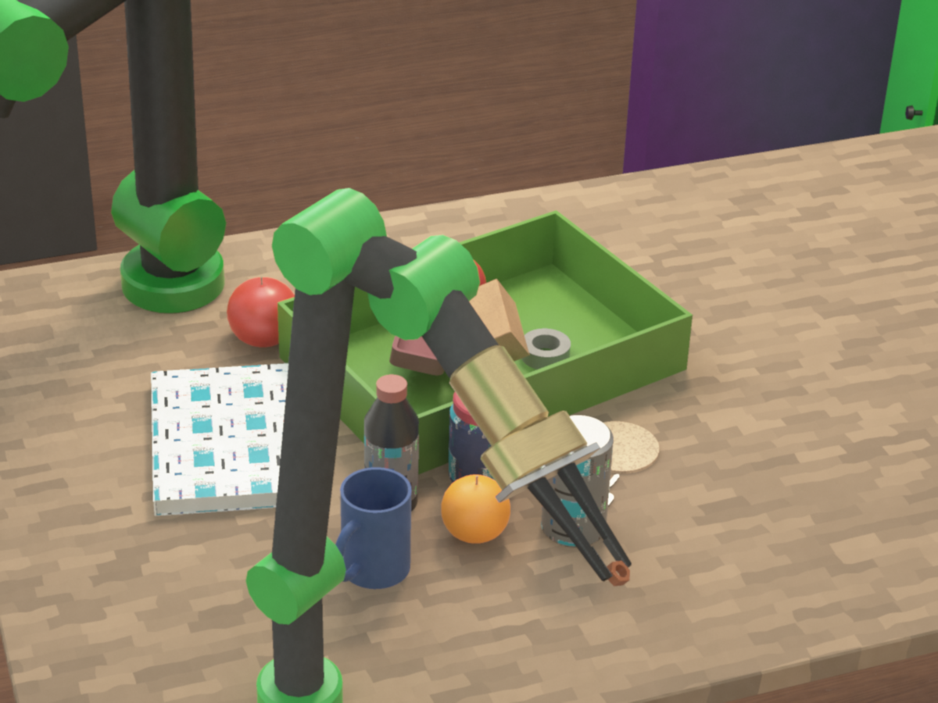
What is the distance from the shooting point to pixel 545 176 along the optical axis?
4.364 meters

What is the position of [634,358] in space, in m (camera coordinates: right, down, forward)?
(0.182, 0.007, 2.178)

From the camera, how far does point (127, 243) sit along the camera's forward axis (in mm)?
4099

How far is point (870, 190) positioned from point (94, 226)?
76.61 inches

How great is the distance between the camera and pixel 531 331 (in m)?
2.255

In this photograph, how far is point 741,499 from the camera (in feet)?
6.742

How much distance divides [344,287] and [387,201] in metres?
2.794

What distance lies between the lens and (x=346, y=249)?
145.0 centimetres

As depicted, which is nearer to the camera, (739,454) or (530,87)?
(739,454)

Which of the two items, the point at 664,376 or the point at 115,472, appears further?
the point at 664,376

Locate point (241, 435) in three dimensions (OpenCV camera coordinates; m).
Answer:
(-0.240, 0.089, 2.088)

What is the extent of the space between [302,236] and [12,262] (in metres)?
2.701

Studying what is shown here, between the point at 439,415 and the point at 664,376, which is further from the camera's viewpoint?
the point at 664,376

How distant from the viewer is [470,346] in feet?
4.821

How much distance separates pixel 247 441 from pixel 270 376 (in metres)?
0.118

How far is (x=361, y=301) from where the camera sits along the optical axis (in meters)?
2.259

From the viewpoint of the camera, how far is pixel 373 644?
1.866 m
